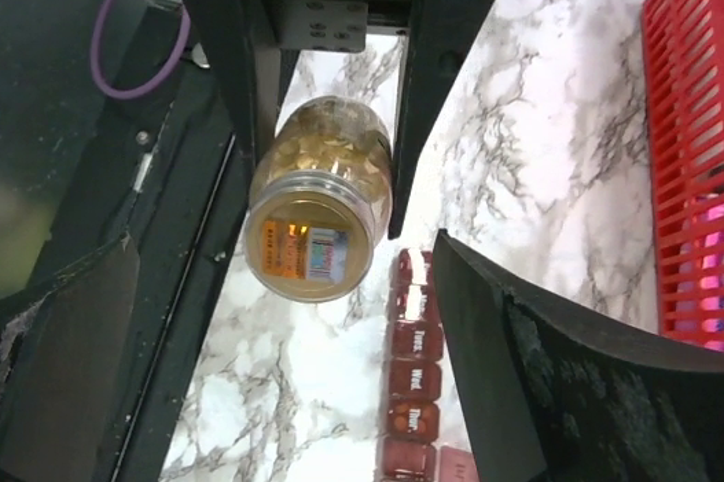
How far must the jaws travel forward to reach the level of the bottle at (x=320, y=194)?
approx. 0.7 in
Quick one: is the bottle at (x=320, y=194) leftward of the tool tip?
nope
